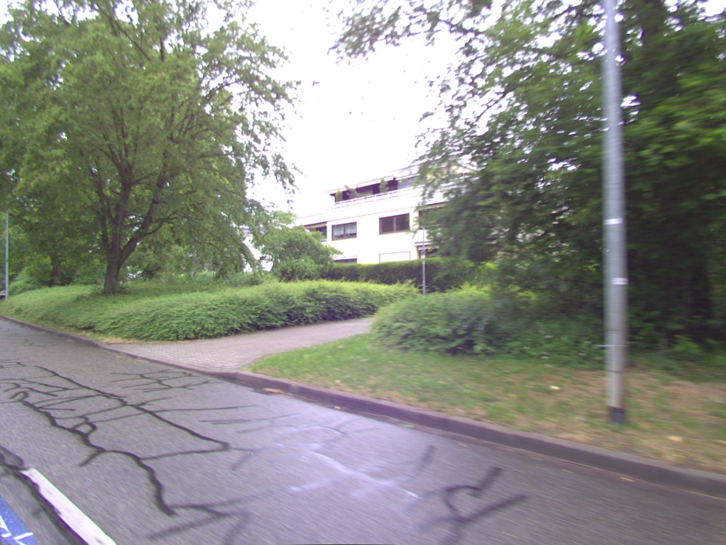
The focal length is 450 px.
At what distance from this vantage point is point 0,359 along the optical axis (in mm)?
9494

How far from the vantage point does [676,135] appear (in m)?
5.21

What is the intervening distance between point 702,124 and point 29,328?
2132 centimetres

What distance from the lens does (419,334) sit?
28.3 feet

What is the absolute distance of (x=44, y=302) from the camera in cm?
2104

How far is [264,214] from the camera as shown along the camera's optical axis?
59.3 ft

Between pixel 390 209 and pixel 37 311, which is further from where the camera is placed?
pixel 390 209

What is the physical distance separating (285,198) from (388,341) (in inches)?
464

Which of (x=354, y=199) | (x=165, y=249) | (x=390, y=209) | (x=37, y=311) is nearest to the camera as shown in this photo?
(x=37, y=311)

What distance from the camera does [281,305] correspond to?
1457 centimetres

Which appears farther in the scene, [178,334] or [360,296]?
[360,296]

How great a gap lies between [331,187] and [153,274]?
1887 cm

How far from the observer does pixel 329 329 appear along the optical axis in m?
14.2

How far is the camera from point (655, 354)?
6533mm

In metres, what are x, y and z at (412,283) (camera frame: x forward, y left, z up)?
(22.78, -2.46, -0.52)

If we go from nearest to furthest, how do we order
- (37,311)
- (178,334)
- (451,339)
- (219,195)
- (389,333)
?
1. (451,339)
2. (389,333)
3. (178,334)
4. (219,195)
5. (37,311)

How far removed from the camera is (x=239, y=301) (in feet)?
45.1

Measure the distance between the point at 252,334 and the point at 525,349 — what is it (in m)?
8.74

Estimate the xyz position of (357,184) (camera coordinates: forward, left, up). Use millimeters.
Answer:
(38625, 484, 7294)

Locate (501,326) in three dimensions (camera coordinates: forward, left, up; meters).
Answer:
(7.37, -2.21, -0.85)

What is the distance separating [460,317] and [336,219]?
30331 mm

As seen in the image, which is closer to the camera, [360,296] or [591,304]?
[591,304]

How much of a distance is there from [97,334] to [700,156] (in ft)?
47.5
